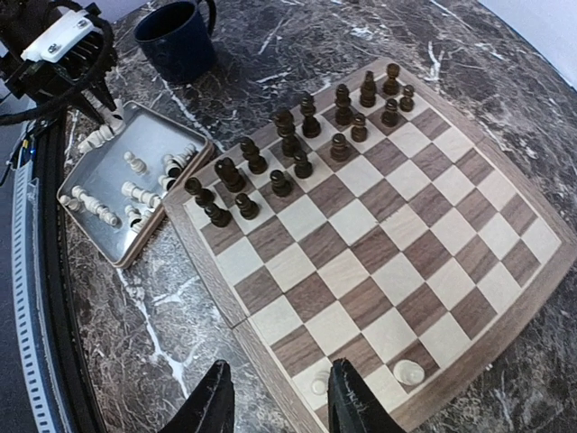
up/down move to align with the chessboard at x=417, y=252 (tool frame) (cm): 3.2 down
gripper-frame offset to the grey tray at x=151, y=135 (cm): 16.1 to the left, 2.7 up and 29.6 forward
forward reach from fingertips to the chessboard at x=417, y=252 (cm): 12.6
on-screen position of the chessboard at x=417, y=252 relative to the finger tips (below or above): above
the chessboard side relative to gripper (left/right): right
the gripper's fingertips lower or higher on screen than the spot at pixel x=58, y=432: higher
